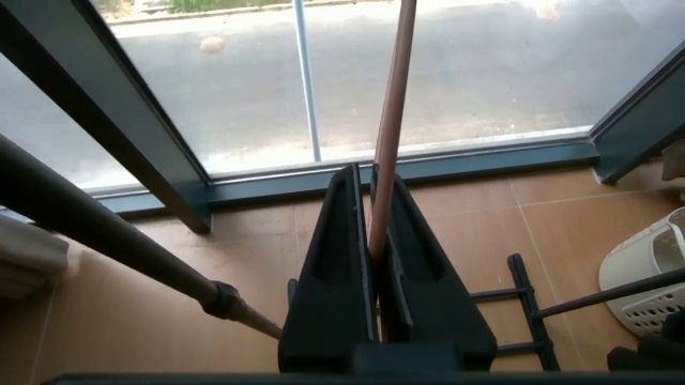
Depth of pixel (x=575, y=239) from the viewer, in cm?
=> 122.6 cm.
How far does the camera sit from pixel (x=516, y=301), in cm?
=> 112.6 cm.
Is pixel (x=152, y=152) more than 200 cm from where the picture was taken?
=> No.
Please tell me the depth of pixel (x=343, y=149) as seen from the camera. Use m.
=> 1.252 m.
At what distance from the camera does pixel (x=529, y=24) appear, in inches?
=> 33.1 in.
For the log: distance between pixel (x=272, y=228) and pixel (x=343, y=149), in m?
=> 0.381 m.
